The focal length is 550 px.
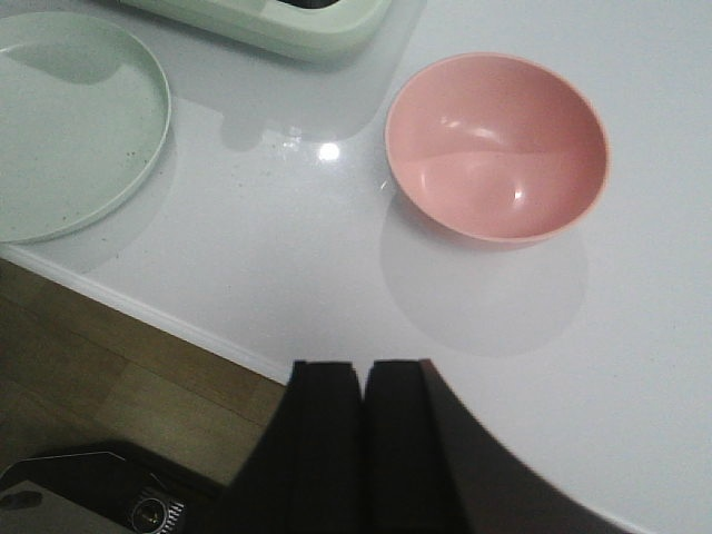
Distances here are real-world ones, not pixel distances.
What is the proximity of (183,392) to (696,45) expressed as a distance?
3.210 ft

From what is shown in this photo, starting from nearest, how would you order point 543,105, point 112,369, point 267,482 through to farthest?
point 267,482 → point 543,105 → point 112,369

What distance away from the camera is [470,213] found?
36.1 cm

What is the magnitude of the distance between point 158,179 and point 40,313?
0.926m

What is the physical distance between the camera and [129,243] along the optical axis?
0.354m

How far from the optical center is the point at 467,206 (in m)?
0.362

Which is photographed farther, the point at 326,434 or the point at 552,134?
the point at 552,134

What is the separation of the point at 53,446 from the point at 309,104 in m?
0.935

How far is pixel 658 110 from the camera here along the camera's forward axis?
0.415 meters

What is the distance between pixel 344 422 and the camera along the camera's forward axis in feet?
0.299

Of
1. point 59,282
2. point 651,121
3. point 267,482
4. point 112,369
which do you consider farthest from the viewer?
point 112,369

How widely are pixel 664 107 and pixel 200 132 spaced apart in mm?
345

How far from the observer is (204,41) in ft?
1.385

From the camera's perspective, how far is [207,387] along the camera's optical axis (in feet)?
3.545

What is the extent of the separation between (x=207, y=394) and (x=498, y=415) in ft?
2.817

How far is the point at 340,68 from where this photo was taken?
419 millimetres

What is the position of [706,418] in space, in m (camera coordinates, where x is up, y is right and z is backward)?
(-0.097, 0.209, -0.326)

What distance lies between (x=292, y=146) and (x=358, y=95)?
67mm

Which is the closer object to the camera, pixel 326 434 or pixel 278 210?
pixel 326 434

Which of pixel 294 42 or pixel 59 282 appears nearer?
pixel 59 282

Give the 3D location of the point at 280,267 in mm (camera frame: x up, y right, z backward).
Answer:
(-9, -46, -353)

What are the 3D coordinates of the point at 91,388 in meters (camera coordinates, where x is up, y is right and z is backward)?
(-0.261, -0.505, -1.069)

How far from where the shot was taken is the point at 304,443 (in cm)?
8.5
